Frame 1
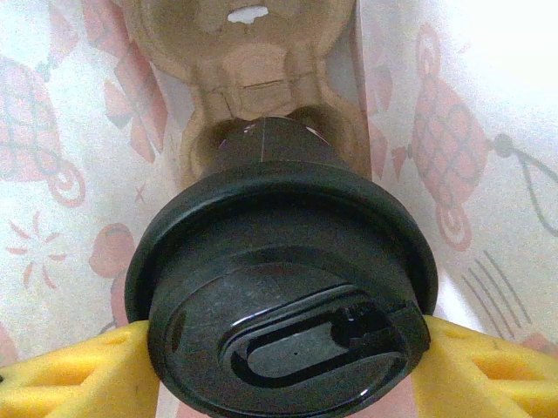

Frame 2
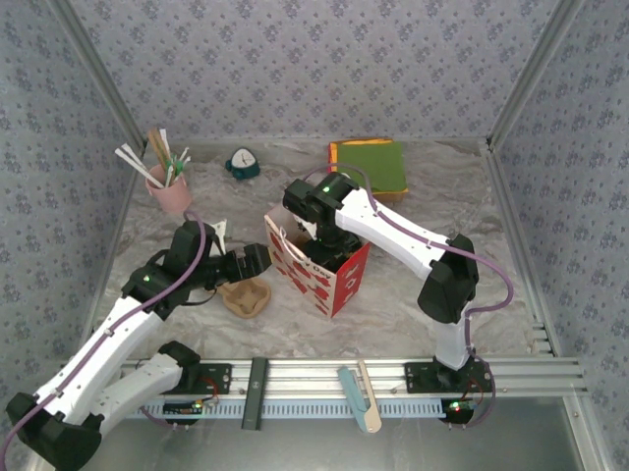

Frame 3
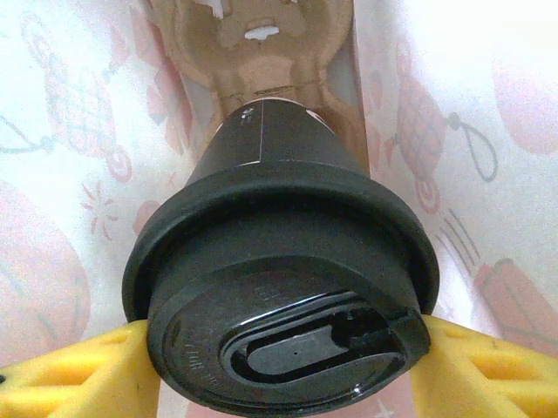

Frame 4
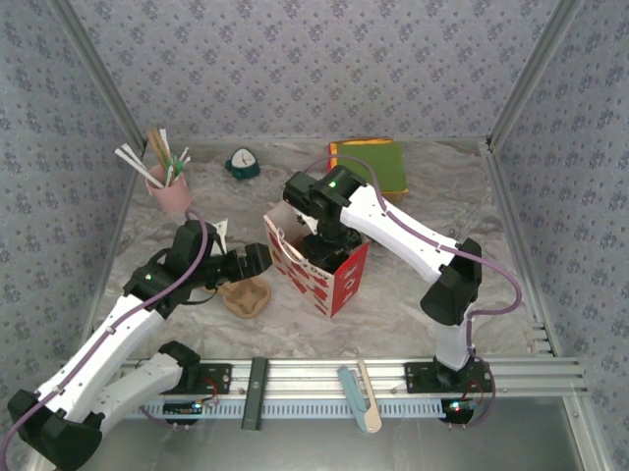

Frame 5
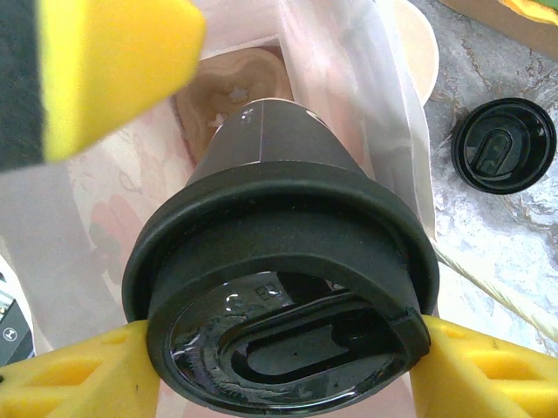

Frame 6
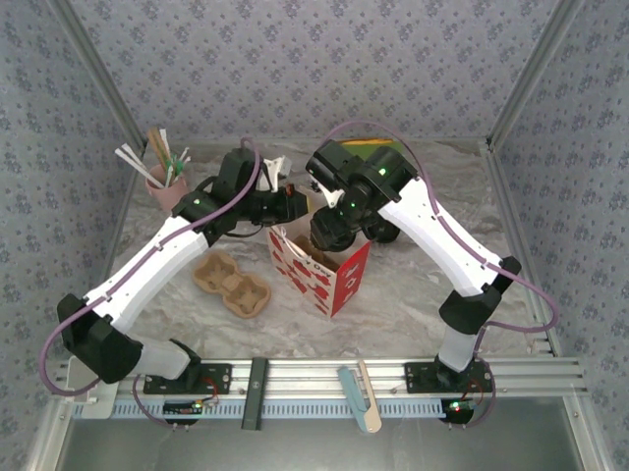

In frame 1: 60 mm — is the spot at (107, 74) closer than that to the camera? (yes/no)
no
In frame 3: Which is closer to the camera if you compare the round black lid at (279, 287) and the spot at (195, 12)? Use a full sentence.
Comparing the round black lid at (279, 287) and the spot at (195, 12), the smaller distance from the camera belongs to the round black lid at (279, 287).
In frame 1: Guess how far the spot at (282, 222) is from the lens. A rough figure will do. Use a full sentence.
The distance from the camera to the spot at (282, 222) is 73 mm.
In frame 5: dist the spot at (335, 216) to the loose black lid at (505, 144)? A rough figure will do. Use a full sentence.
Measured point to point, the spot at (335, 216) and the loose black lid at (505, 144) are 336 mm apart.
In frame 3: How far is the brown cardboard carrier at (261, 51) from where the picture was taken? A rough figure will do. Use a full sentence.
The estimated depth of the brown cardboard carrier at (261, 51) from the camera is 198 mm.
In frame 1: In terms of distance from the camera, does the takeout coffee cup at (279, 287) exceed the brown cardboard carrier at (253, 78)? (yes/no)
no
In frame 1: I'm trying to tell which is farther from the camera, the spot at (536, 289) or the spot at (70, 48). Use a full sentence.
Of the spot at (536, 289) and the spot at (70, 48), the one with the larger depth is the spot at (70, 48).
